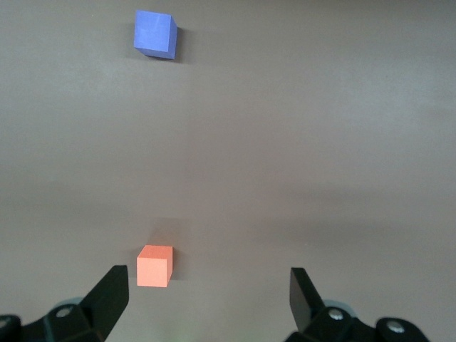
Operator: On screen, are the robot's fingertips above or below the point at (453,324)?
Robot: above
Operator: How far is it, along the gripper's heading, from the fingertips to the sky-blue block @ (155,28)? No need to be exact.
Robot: 34 centimeters
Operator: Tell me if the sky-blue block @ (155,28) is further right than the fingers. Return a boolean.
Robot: false
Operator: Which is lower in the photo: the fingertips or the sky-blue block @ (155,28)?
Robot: the fingertips
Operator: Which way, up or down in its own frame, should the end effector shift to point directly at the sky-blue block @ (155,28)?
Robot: up
